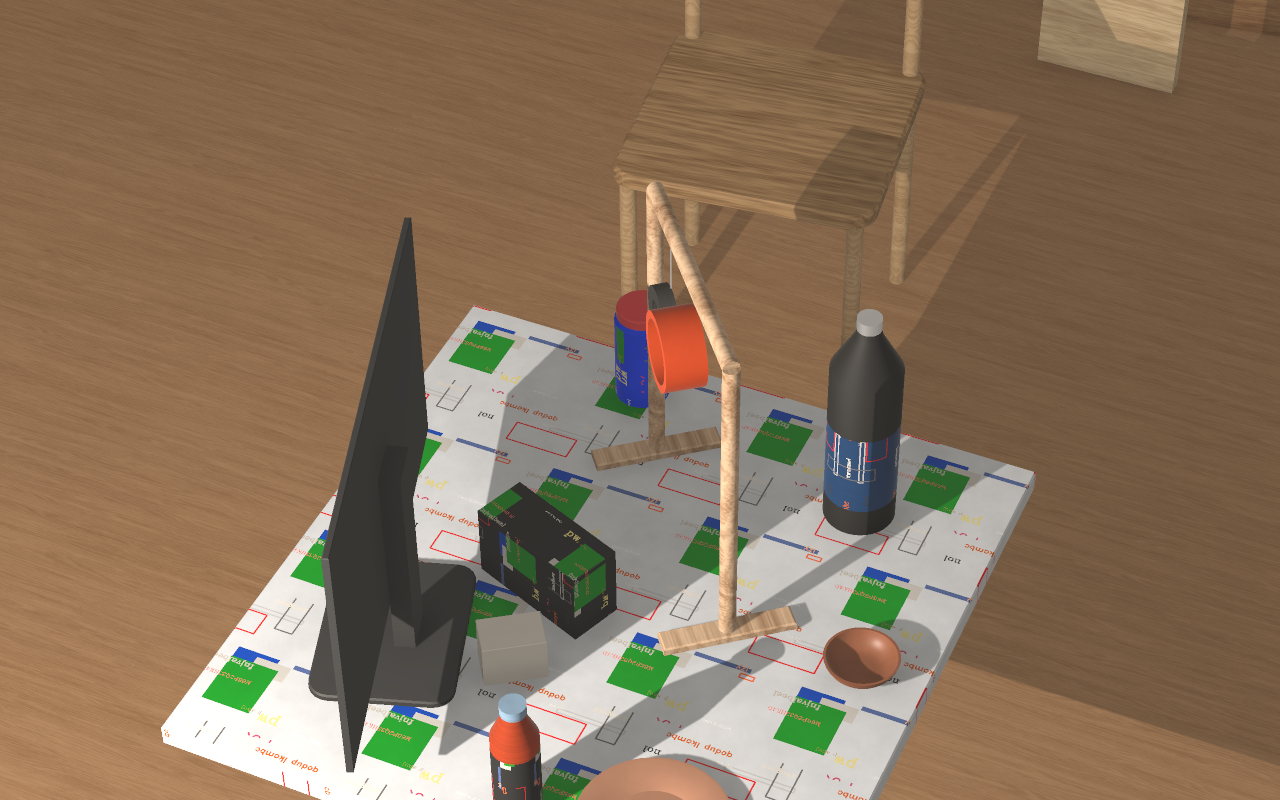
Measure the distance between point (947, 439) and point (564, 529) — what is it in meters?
1.674

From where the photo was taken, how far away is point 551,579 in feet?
11.241

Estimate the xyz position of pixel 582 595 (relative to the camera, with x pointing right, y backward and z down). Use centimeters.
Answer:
(-6.6, -342.0, 22.5)

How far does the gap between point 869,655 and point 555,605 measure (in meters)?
0.367

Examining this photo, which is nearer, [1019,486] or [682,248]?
[682,248]

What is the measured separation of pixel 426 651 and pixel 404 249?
0.468m

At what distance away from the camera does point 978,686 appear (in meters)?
4.607

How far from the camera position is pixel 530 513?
3.469m

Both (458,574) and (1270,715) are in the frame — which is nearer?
(458,574)

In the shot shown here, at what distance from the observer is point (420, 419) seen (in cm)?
354.5

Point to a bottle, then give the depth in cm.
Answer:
(863,430), 345.8 cm

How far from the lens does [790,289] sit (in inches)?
208.33

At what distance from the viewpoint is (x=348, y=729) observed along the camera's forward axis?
10.408 ft

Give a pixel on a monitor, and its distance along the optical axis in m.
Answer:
(374,543), 3.267 m

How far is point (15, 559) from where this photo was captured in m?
4.825

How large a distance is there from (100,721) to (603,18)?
6.453ft

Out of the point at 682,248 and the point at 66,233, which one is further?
the point at 66,233

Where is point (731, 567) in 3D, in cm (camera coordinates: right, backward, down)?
(10.4, -337.2, 19.0)

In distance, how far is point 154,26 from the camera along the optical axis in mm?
5885
